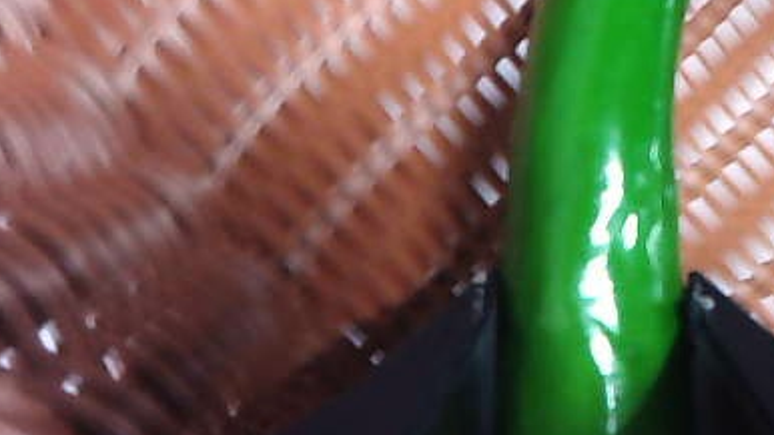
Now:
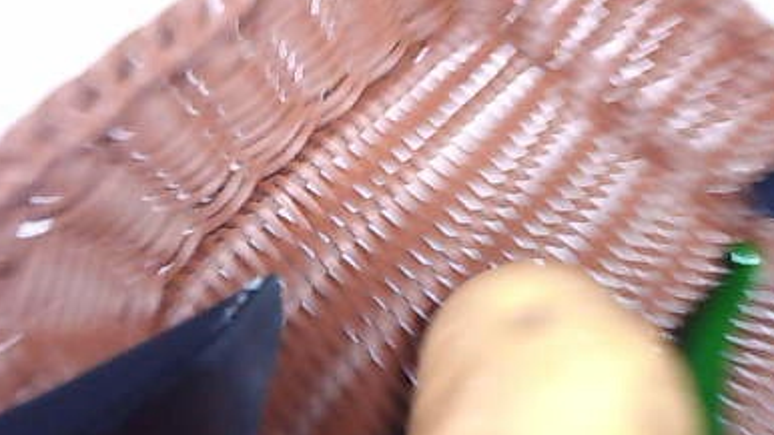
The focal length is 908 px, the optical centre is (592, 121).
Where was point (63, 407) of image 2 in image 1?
on the gripper
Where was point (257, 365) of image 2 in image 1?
on the gripper
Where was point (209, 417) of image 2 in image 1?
on the gripper
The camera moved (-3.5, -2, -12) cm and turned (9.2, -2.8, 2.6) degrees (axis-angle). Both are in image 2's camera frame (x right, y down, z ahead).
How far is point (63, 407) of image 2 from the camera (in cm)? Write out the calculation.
Match in image 1: it moves with the camera, so can't triangulate
Estimated depth ≈ 9.1 cm
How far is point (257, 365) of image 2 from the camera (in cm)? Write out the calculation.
Match in image 1: it moves with the camera, so can't triangulate
Estimated depth ≈ 11.6 cm
